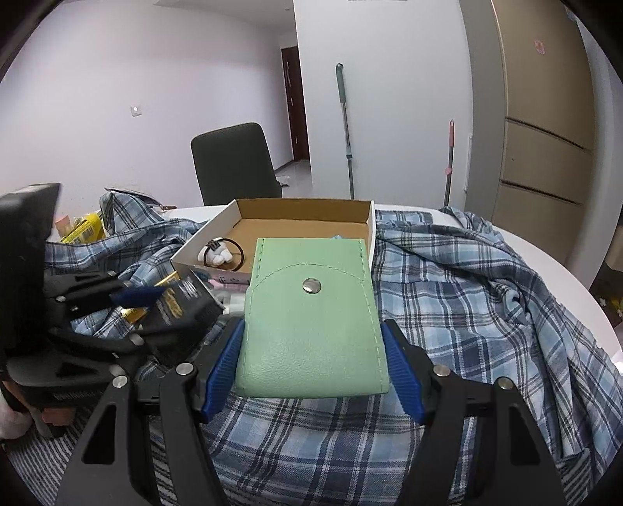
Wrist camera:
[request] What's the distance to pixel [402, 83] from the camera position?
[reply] Roughly 36.9 in from the viewpoint.
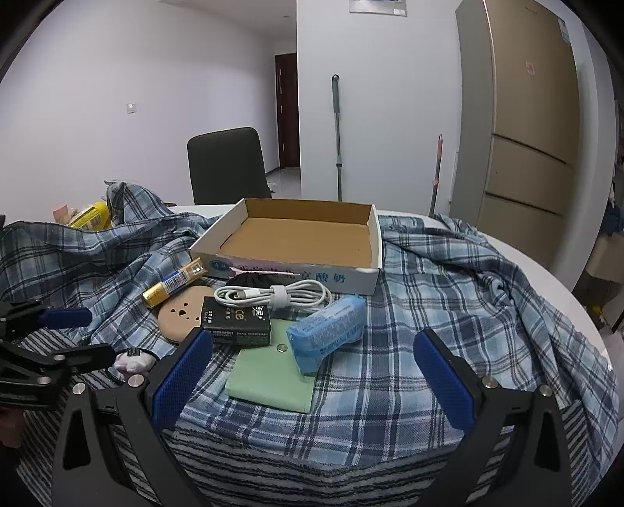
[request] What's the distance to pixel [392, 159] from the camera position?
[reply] Roughly 49.1 in from the viewpoint.
